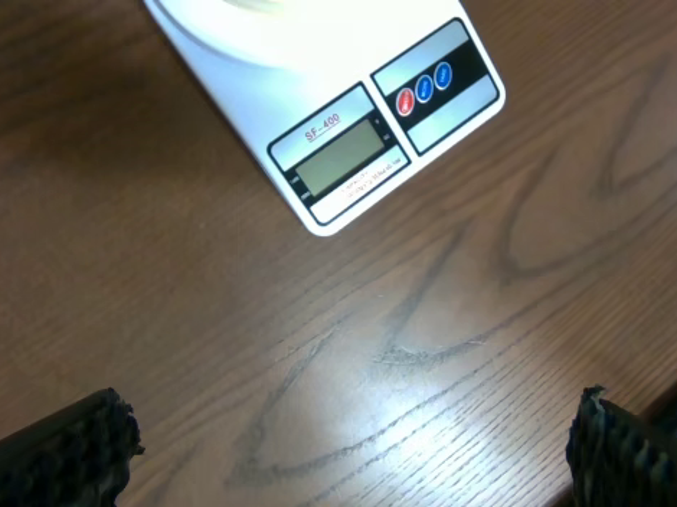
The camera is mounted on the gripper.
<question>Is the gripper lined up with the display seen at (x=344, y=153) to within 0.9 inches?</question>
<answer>yes</answer>
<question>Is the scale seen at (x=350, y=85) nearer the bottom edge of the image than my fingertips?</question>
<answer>no</answer>
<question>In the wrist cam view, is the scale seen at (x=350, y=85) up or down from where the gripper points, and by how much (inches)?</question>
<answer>up by 1.8 inches</answer>
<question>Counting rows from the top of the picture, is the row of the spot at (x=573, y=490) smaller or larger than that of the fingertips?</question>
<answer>larger</answer>
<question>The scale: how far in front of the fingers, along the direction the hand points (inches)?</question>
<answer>approximately 8.2 inches</answer>
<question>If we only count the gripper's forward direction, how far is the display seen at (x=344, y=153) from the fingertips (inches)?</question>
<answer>approximately 7.7 inches</answer>
